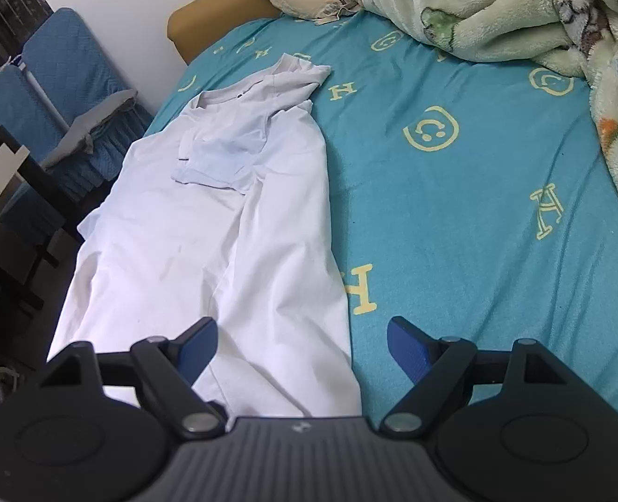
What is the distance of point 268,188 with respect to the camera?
375 millimetres

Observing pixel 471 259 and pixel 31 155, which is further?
pixel 31 155

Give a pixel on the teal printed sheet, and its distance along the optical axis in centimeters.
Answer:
[460,231], 28.6 centimeters

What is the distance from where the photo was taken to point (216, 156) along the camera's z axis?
468 mm

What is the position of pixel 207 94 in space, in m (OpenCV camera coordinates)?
(-0.201, -0.309, 0.615)

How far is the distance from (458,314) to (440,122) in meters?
0.25

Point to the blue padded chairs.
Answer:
(59, 90)

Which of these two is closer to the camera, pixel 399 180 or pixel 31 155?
pixel 399 180

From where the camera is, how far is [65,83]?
1084 millimetres

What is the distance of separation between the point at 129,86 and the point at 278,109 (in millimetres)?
1167

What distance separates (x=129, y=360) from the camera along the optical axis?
0.08 meters

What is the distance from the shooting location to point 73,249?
143.4 centimetres

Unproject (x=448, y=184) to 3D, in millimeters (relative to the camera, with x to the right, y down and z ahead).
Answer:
(139, -65, 321)

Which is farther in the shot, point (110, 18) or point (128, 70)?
point (128, 70)

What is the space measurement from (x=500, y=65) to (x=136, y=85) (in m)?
1.39

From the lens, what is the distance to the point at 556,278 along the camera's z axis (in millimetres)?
224

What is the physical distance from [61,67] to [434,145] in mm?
1508

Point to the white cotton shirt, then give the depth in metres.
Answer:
[222, 231], 0.372 metres

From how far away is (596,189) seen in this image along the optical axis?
0.24m

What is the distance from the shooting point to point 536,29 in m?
0.32
